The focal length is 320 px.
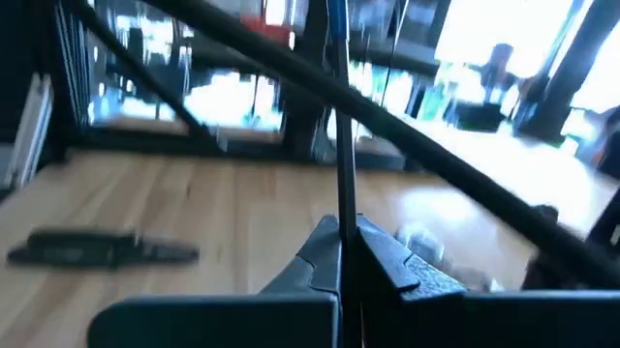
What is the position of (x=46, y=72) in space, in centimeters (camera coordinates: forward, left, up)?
(41.5, 36.2, 13.6)

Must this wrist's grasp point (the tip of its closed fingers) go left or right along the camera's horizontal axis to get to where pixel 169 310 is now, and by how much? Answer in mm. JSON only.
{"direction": "left", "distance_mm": 27}

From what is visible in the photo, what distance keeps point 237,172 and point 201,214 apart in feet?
0.404

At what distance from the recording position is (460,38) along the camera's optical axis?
275.5 centimetres

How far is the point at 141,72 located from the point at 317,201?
12.13 inches

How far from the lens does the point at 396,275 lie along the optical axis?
0.210 feet

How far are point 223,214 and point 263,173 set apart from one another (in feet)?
0.435

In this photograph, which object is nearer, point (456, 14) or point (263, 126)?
point (263, 126)

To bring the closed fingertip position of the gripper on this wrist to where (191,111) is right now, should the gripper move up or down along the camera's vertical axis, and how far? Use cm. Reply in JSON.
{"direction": "up", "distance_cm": 11.7}

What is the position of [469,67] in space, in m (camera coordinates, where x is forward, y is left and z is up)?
(2.764, -1.358, 0.955)

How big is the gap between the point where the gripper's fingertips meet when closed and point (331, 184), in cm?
42.0

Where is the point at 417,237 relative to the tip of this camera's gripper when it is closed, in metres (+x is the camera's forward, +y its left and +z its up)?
(0.270, -0.112, -0.057)

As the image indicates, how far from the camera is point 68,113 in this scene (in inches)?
17.61

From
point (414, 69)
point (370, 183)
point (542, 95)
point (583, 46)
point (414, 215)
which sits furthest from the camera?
point (542, 95)

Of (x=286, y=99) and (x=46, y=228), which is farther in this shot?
(x=286, y=99)

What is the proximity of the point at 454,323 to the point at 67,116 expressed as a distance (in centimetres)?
56.7

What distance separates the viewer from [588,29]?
149.0cm

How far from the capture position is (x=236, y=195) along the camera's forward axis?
44.9 centimetres

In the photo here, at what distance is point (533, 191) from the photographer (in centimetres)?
69.7

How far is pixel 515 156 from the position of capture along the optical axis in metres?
0.930

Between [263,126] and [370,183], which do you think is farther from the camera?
[263,126]

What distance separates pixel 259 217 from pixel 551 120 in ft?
6.101

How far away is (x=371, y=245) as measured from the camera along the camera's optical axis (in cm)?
7.9

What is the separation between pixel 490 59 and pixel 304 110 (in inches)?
108.99

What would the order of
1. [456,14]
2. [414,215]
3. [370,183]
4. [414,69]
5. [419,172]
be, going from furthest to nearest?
[456,14]
[414,69]
[419,172]
[370,183]
[414,215]

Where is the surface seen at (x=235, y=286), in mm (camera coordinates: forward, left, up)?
(307, 79, -110)

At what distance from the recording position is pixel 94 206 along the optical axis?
37.3 centimetres
